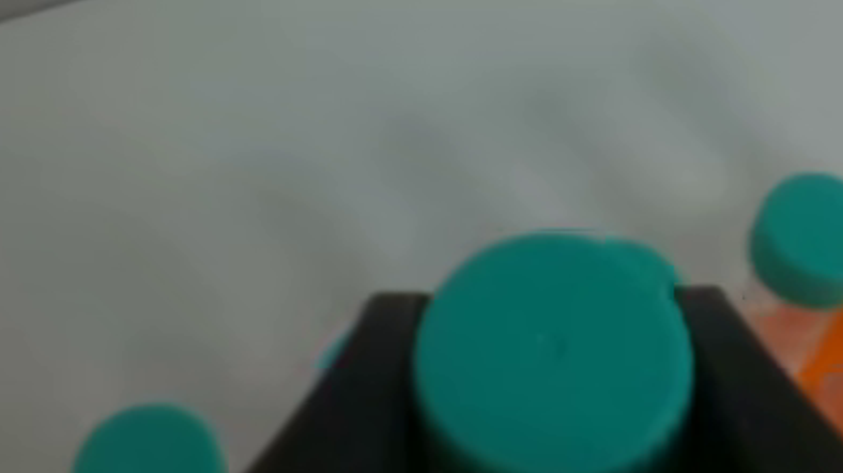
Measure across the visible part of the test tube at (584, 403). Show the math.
Physical span ≈ 1.9 cm
Edges: (416, 403), (690, 403)
Apparent span = 690 - 416 = 274 px
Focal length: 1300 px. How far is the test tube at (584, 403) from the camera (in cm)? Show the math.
Depth = focal length × physical span / apparent span = 1300 × 1.9 / 274 = 9.0 cm
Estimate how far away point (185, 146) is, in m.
0.376
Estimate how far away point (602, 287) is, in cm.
9.6
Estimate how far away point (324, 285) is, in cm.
34.5
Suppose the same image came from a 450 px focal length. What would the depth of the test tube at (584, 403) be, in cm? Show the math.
Depth = focal length × physical span / apparent span = 450 × 1.9 / 274 = 3.1 cm
